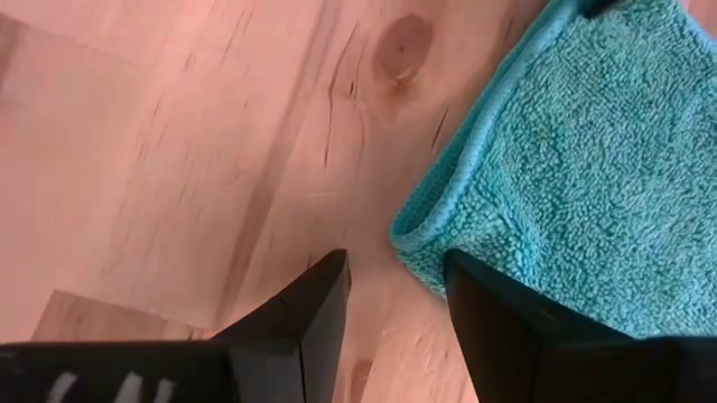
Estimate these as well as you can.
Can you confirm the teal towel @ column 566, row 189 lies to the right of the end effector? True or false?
True.

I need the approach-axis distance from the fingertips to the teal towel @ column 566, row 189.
2.0 centimeters.

